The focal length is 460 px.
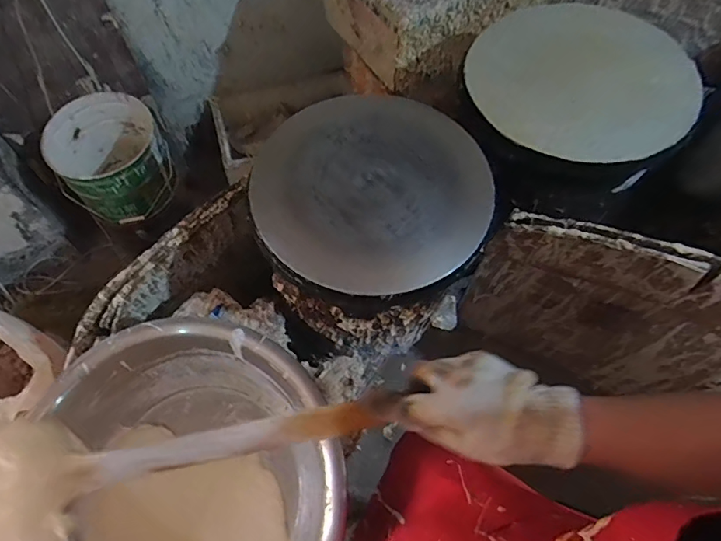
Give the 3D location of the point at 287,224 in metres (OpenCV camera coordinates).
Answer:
(-0.116, -0.073, 0.712)

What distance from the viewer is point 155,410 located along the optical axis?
82.6 cm

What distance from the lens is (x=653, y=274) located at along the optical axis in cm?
89.4

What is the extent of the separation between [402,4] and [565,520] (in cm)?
95.1

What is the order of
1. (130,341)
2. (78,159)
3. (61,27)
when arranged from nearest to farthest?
(130,341), (61,27), (78,159)

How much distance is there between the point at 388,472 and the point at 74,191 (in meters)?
1.116

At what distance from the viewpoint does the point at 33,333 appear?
3.282 ft

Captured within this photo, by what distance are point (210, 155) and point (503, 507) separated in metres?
1.737

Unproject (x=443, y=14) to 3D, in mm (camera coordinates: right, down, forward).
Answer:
(173, -553, 1014)

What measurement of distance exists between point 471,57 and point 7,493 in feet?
3.016

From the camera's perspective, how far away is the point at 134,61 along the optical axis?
1.388 metres

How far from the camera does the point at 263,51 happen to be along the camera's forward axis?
162.9cm

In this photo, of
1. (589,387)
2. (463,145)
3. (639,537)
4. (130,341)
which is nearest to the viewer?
(639,537)

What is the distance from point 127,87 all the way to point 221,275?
787 millimetres

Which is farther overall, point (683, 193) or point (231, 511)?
point (683, 193)

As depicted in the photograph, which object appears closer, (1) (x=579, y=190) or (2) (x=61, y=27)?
(1) (x=579, y=190)

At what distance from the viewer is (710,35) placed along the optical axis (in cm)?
141.3

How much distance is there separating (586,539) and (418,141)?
2.014 ft

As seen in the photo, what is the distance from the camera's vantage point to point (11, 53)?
116.3cm

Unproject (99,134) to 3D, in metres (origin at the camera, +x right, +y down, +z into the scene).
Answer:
(-0.812, -0.422, 1.352)

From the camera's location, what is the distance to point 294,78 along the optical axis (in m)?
1.754

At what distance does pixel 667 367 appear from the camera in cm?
115.2
